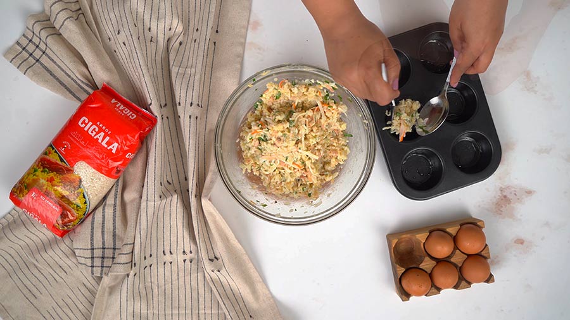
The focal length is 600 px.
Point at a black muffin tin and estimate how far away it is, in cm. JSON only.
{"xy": [453, 138], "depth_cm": 91.1}
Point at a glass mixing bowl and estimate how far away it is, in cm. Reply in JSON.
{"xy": [282, 202], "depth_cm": 90.5}
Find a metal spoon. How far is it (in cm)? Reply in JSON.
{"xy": [434, 109], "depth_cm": 89.8}
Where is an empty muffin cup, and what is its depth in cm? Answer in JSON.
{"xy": [422, 169], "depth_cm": 93.3}
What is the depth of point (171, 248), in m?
0.926
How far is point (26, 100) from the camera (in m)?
0.953
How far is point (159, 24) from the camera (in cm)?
91.3
